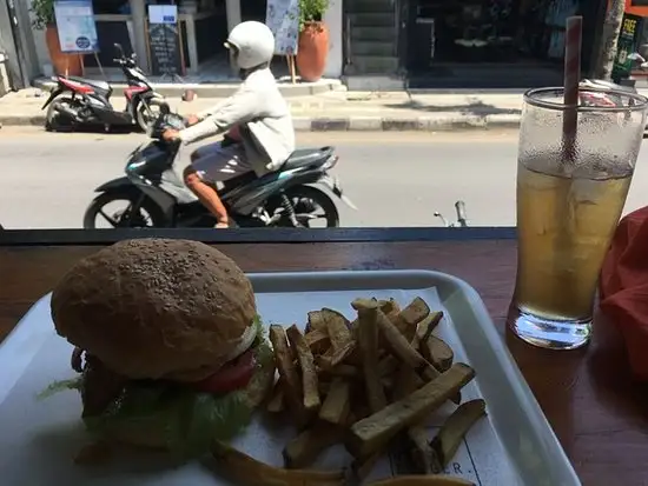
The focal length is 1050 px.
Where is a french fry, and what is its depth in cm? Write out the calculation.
Location: (405, 411)
Opposite edges: (348, 448), (471, 368)
Apparent size = √((471 - 348)² + (448 - 368)²) = 147 px
Actual size ≈ 7.8 cm
Depth = focal length · actual size / apparent size = 1050 · 7.8 / 147 = 55.7 cm
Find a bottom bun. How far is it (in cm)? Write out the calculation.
Location: (158, 434)
Opposite edges: (108, 439), (273, 374)
Apparent size = √((273 - 108)² + (439 - 374)²) = 177 px
Actual size ≈ 9.5 cm
Depth = focal length · actual size / apparent size = 1050 · 9.5 / 177 = 56.4 cm
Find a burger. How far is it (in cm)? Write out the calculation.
Location: (164, 345)
Opposite edges: (91, 255), (237, 432)
Apparent size = √((237 - 91)² + (432 - 255)²) = 229 px
Actual size ≈ 12.6 cm
Depth = focal length · actual size / apparent size = 1050 · 12.6 / 229 = 57.8 cm
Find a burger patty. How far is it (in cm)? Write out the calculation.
Location: (114, 381)
Opposite edges: (81, 388), (253, 372)
Apparent size = √((253 - 81)² + (388 - 372)²) = 173 px
Actual size ≈ 9.7 cm
Depth = focal length · actual size / apparent size = 1050 · 9.7 / 173 = 58.9 cm
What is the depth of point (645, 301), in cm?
62.4
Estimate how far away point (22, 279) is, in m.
0.730
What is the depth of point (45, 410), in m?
0.593
